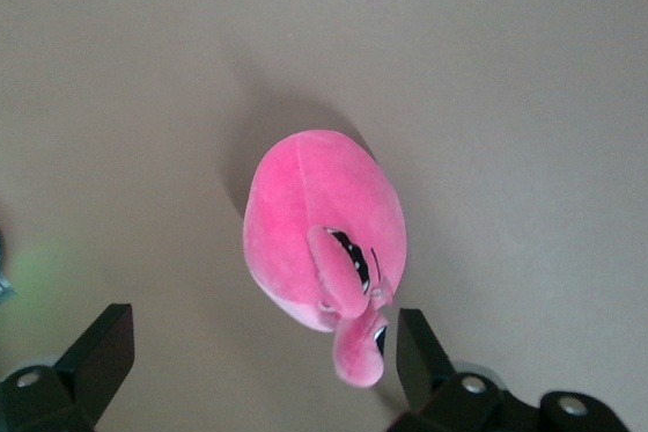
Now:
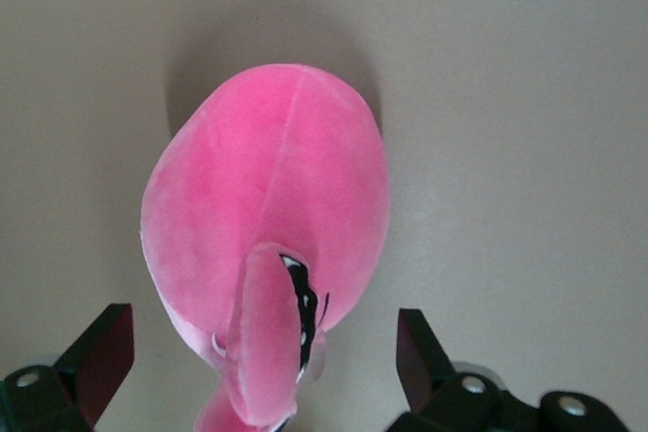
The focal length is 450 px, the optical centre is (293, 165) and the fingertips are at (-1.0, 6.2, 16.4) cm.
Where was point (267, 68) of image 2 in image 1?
[278, 145]
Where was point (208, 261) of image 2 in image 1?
[294, 260]
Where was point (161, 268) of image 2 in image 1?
[272, 282]
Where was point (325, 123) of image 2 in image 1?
[321, 156]
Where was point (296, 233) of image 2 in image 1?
[332, 219]
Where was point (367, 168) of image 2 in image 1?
[359, 169]
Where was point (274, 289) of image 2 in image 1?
[325, 242]
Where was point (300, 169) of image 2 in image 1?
[319, 187]
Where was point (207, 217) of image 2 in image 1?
[282, 237]
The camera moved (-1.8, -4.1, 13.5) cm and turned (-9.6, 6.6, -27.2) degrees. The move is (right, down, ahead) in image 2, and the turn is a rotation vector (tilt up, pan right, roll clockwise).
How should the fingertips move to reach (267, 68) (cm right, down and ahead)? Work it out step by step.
Same point in image 1: (278, 145)
Lens distortion: small
With the camera's turn undone = (278, 145) rotated by (9.6, -6.6, 27.2) degrees = (256, 53)
Parallax in y = 53 - 68 = -15 px
Pixels from centre = 53 - 165 = -112 px
Depth = (focal length * move down - pixels from centre * move ahead) / parallax = (450 * (-4.1) - (-112) * 13.5) / (-15) = (-1845 - (-1512)) / (-15) = -333 / (-15) = 22.2 cm
Right of the camera = (x - centre x) * depth / focal length = (267 - 293) * 22.2 / 450 = -1.3 cm
Down from the camera = (y - centre y) * depth / focal length = (68 - 165) * 22.2 / 450 = -4.8 cm
Offset = (right, down, depth) - fingertips = (-1.3, -4.8, 22.2) - (-1.0, 6.2, 16.4) = (-0.3, -11.0, 5.8) cm
Between the fingers? no
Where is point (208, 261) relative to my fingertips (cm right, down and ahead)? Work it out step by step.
Same point in image 1: (294, 260)
Lens distortion: small
With the camera's turn undone = (294, 260) rotated by (9.6, -6.6, 27.2) degrees = (218, 165)
Parallax in y = 165 - 261 = -96 px
Pixels from centre = 165 - 165 = 0 px
Depth = (focal length * move down - pixels from centre * move ahead) / parallax = (450 * (-4.1) - 0 * 13.5) / (-96) = (-1845 - 0) / (-96) = -1845 / (-96) = 19.2 cm
Right of the camera = (x - centre x) * depth / focal length = (208 - 293) * 19.2 / 450 = -3.6 cm
Down from the camera = (y - centre y) * depth / focal length = (261 - 165) * 19.2 / 450 = 4.1 cm
Offset = (right, down, depth) - fingertips = (-3.6, 4.1, 19.2) - (-1.0, 6.2, 16.4) = (-2.6, -2.1, 2.8) cm
Between the fingers? no
